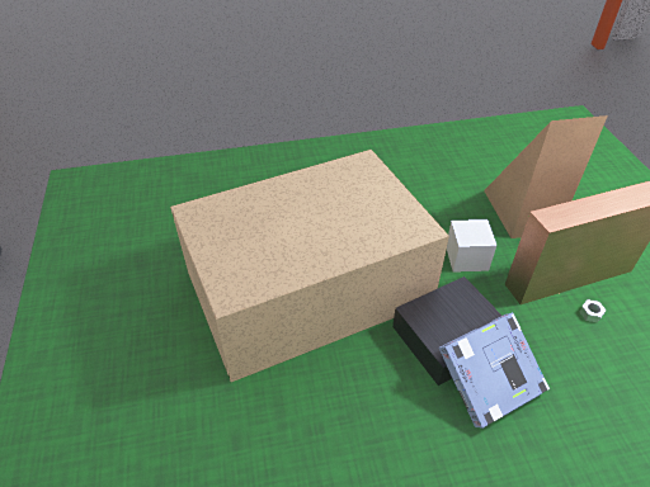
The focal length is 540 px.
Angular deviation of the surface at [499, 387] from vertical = 57°
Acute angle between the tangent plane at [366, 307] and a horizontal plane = 90°
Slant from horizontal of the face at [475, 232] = 0°
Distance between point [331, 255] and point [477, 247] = 17.8 centimeters
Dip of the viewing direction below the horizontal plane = 45°
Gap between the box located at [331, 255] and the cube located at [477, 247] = 4.2 centimeters
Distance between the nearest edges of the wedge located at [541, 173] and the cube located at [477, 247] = 3.9 centimeters
